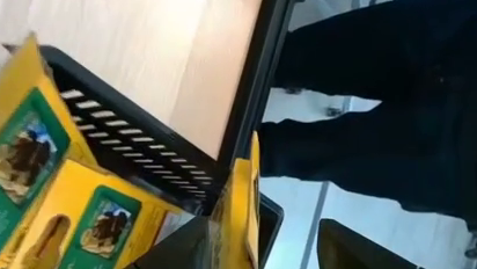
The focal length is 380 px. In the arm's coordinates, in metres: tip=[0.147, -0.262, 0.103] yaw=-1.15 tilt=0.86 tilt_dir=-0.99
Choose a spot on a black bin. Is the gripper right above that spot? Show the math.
Black bin: pixel (142, 140)
Spot straight below the gripper: (124, 189)
Offset right in the image ≈ 0.013 m
Offset up in the image ≈ 0.018 m
Image right, in the arm's axes = (cos(yaw), sin(yaw)) = (cos(-1.15), sin(-1.15)) = (0.408, -0.913)
Image up, in the arm's axes = (-sin(yaw), cos(yaw)) = (0.913, 0.408)
Move = offset right × image right + offset up × image up = 0.013 × (0.408, -0.913) + 0.018 × (0.913, 0.408) = (0.022, -0.005) m
Target = tip + move = (0.147, -0.262) + (0.022, -0.005) = (0.169, -0.267) m
Length of the move = √(0.022² + (-0.005)²) = 0.023 m
Lined up (within 0.02 m)? 0.023 ≥ 0.02, so no
